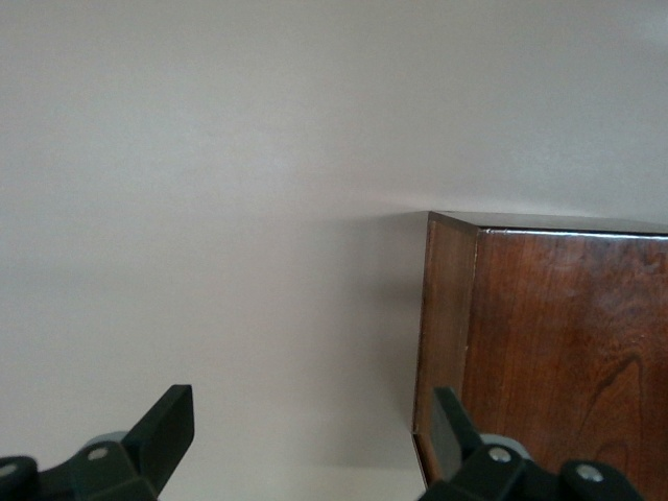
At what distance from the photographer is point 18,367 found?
61.8 centimetres

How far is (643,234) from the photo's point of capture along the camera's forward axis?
1.180 feet

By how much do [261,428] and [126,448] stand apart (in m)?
0.56

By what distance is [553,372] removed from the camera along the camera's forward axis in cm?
38.1

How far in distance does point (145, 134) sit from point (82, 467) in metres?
0.55

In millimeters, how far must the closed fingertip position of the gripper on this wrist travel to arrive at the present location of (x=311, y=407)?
490

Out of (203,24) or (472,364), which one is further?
(203,24)

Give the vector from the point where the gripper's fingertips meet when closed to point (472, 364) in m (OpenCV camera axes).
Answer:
(0.138, 0.042, 0.217)

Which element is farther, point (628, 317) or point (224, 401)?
point (224, 401)

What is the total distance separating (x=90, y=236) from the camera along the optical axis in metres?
0.58

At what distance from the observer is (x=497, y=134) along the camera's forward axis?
551 millimetres

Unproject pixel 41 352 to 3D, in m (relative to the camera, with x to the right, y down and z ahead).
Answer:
(-0.453, 0.149, 0.613)

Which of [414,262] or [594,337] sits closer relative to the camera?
[594,337]

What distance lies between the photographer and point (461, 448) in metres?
0.11

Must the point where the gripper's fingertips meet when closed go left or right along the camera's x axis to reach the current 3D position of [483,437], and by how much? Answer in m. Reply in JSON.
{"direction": "right", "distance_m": 0.056}

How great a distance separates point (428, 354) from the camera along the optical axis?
1.749 feet

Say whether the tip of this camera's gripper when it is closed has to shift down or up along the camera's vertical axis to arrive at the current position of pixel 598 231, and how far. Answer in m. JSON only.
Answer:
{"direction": "up", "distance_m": 0.084}

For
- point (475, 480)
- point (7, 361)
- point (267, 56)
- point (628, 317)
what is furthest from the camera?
point (7, 361)

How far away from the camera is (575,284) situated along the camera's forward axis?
1.201 feet

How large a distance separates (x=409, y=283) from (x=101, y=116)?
491 mm

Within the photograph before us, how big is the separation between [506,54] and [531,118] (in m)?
0.09

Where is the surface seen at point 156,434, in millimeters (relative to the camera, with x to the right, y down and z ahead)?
(-54, 53, 119)

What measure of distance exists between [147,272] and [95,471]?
0.54 m

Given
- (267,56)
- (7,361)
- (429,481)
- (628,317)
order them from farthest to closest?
(7,361) → (267,56) → (429,481) → (628,317)

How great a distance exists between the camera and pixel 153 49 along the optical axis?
1.773 feet

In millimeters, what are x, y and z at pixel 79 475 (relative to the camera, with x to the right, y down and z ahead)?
(-62, 53, 97)

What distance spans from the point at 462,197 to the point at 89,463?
0.54 meters
